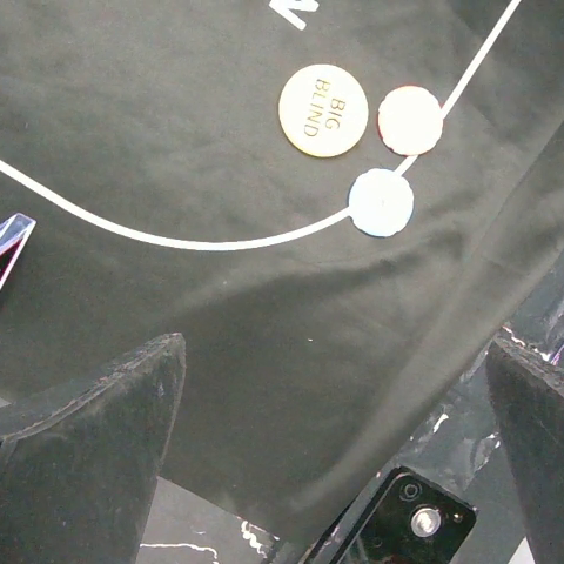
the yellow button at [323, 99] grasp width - 5.1 cm.
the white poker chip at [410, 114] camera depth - 29.8 cm.
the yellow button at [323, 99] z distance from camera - 28.6 cm.
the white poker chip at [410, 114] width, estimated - 3.9 cm.
